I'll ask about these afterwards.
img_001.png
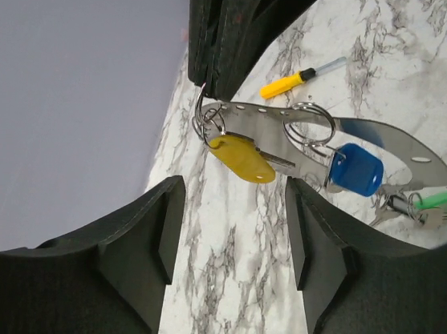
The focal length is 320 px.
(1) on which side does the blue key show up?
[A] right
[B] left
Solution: [A]
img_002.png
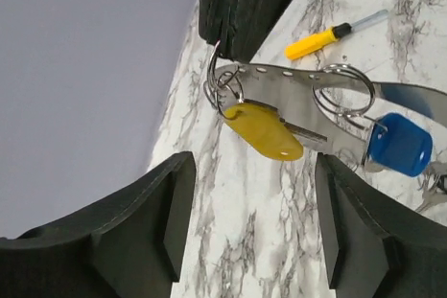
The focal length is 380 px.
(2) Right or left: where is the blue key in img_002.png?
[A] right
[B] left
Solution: [A]
